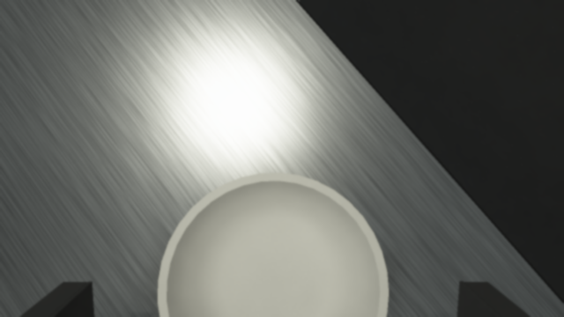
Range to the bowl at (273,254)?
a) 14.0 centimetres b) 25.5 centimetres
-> a
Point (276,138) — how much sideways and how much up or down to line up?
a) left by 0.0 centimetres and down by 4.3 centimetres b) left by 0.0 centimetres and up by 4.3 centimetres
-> b
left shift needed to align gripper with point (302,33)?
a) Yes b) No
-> b
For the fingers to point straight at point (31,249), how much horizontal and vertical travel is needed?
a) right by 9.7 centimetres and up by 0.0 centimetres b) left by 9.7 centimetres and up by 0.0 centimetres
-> b
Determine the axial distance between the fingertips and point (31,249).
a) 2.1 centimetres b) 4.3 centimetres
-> b
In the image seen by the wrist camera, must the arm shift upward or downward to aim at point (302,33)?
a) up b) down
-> a
